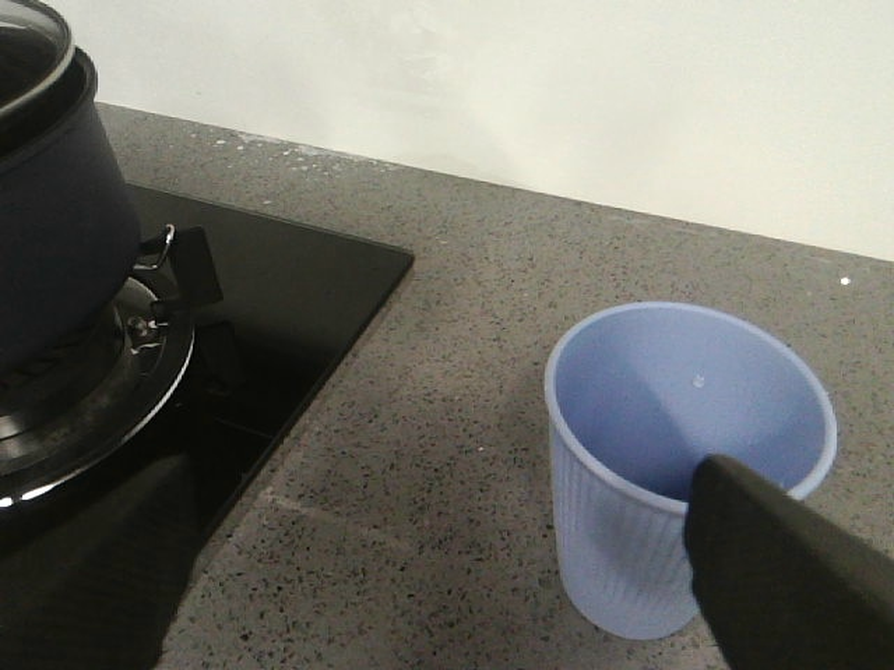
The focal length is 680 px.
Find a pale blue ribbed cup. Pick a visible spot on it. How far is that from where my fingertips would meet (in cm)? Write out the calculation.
Where the fingertips would meet: pixel (456, 506), depth ≈ 11.7 cm
Pale blue ribbed cup: pixel (669, 418), depth ≈ 24.2 cm
Ahead = object depth - fingertip depth = 24.2 - 11.7 = 12.5 cm
Right of the fingertips ≈ 7.6 cm
Down from the fingertips ≈ 0.3 cm
Total distance = √(ahead² + right² + down²) = √(12.5² + 7.6² + 0.3²) = 14.6 cm
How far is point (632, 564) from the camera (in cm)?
19.8
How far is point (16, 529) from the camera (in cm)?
28.7
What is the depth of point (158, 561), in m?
0.087
